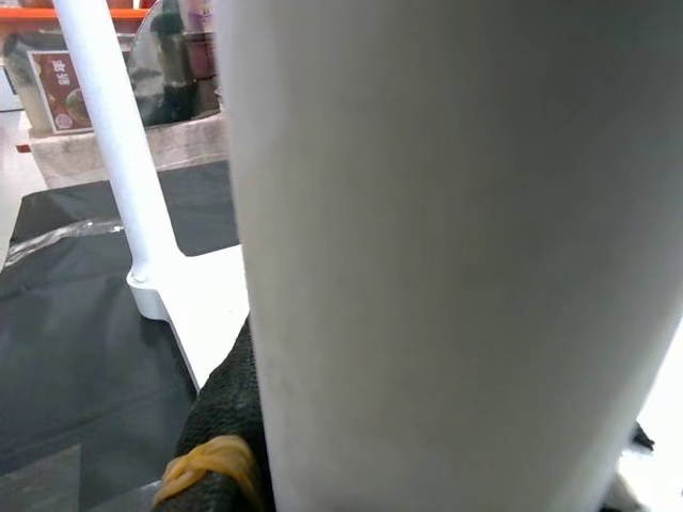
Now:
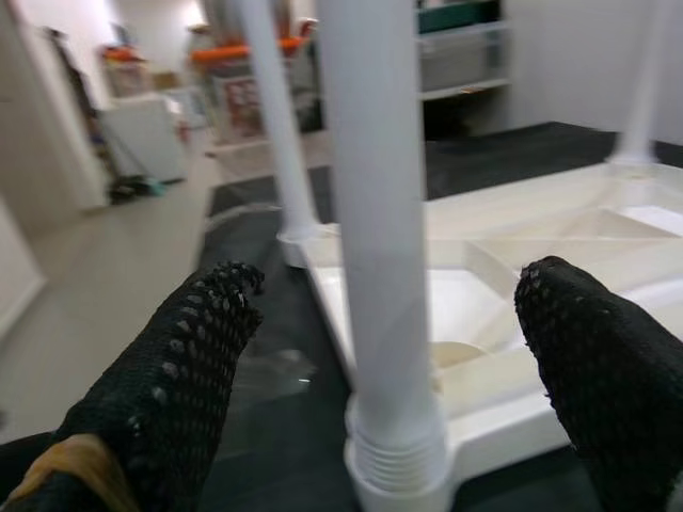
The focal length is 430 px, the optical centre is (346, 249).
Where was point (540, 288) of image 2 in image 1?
on the gripper
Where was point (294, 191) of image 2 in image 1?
[145, 216]
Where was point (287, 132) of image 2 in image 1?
[130, 132]
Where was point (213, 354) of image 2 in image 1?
on the gripper
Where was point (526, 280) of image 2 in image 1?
on the gripper
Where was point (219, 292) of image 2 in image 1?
on the gripper
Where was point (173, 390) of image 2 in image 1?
on the gripper
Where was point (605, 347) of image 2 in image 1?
on the gripper
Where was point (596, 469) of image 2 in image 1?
on the gripper
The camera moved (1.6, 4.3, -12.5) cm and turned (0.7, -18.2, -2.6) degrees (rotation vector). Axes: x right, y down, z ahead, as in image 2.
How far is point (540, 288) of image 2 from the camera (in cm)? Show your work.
In image 1: it moves with the camera, so can't triangulate
Estimated depth ≈ 9.0 cm
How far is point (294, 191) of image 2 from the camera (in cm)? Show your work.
In image 1: (145, 216)
Lens distortion: small
Without the rotation = (145, 216) rotated by (-0.7, 18.2, 2.6) degrees = (296, 219)
Disparity in y = 219 − 191 = 28 px
Pixels from centre = 219 − 249 = -30 px
Depth = (focal length × move down − pixels from centre × move ahead) / disparity = (430 × 4.3 − (-30) × (-12.5)) / 28 = (1849 − 375) / 28 = 1474 / 28 = 52.6 cm
